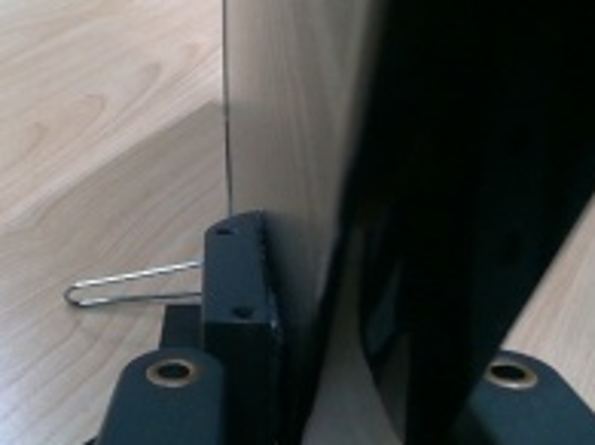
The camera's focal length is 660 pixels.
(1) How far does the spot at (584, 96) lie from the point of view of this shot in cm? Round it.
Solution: 4 cm
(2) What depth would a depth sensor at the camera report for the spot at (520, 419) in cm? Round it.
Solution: 7 cm
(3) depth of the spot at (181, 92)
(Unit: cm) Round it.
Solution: 39 cm
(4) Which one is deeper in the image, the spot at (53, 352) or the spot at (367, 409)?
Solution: the spot at (53, 352)
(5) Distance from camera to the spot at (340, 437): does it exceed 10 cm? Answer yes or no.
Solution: no
